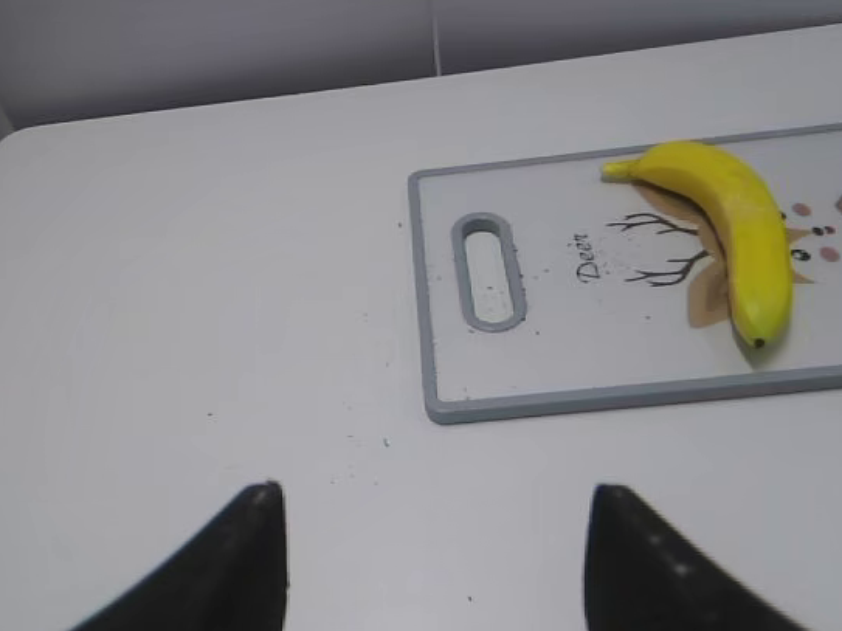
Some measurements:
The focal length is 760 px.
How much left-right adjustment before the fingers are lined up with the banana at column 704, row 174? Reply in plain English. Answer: The lateral shift required before the jaws line up with the banana is 178 millimeters right.
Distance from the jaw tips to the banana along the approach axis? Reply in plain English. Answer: Looking down the gripper's axis, the fingertips are behind the banana by 396 millimeters.
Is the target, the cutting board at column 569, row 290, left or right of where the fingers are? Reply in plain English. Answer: Horizontally, the cutting board is offset from the gripper to the right.
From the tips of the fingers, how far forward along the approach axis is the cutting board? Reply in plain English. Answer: The remaining forward travel before the fingers are even with the cutting board is 353 millimeters.
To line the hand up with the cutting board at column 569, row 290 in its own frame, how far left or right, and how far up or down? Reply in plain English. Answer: To center the cutting board at column 569, row 290 on the tool axis, the gripper moves 90 millimeters right and 68 millimeters down.
